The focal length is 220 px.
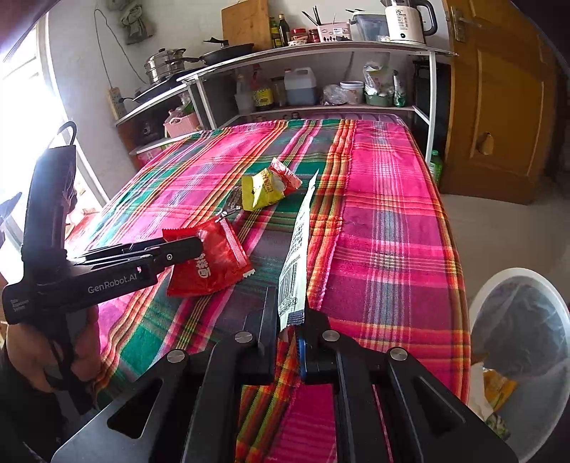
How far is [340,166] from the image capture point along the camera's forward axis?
262 millimetres

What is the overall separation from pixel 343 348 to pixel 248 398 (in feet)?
0.256

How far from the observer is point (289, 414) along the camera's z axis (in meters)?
0.094

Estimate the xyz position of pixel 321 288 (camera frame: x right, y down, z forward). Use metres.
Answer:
(0.027, 0.034, 0.150)

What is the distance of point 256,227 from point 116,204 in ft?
1.124

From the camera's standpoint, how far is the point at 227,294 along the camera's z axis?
6.39 inches

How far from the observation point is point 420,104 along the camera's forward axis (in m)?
0.782

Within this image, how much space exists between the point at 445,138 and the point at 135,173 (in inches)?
72.85

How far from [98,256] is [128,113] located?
1.417 meters

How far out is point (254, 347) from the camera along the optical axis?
0.073 m

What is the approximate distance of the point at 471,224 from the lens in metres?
0.754

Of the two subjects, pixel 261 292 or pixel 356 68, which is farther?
pixel 356 68

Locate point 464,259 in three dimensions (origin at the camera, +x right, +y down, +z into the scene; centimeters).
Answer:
(72.7, 8.0, 65.7)

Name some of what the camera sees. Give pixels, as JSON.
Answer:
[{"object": "white packet", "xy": [298, 264]}]

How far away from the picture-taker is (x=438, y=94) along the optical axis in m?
0.650

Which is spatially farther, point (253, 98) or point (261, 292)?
point (253, 98)

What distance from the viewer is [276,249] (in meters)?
0.186

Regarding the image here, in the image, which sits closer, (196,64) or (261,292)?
(261,292)
